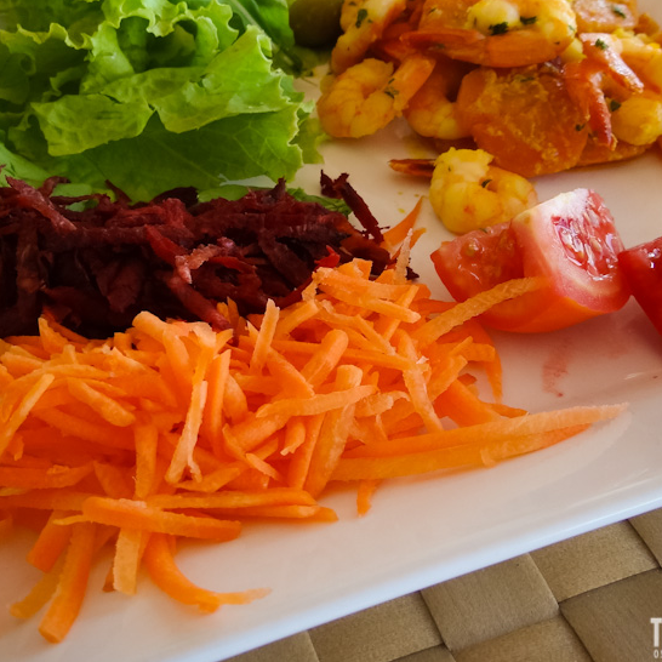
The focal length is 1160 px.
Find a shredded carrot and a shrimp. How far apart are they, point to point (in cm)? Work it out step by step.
Shredded carrot: at (195, 432), depth ≈ 22.4 cm
Shrimp: at (495, 23), depth ≈ 33.1 cm
Offset in the image plane ≈ 12.3 cm
Depth offset = 33.1 − 22.4 = 10.7 cm
Distance = √(offset in the image plane² + depth offset²) = √(12.3² + 10.7²) = 16.3 cm
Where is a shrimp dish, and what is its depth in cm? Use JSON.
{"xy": [532, 72], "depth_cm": 33.5}
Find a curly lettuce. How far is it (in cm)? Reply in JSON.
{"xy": [61, 73], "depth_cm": 32.5}
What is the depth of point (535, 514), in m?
0.215
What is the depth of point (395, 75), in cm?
34.2
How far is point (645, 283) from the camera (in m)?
0.270
